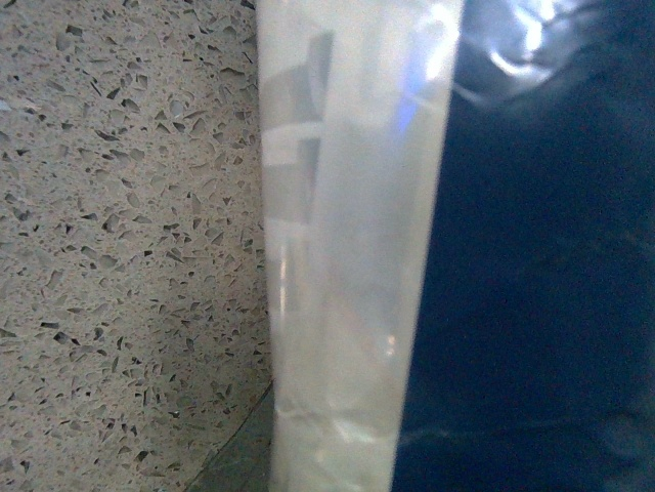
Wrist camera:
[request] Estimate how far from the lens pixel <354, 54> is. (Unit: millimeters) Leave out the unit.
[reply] 65
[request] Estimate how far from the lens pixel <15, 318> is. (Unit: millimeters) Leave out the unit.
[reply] 80
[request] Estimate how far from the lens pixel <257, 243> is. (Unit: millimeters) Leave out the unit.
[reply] 105
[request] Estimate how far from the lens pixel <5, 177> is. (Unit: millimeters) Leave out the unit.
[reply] 76
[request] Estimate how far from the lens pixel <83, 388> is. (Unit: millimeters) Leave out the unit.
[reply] 89
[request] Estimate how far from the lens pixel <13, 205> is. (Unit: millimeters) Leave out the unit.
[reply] 77
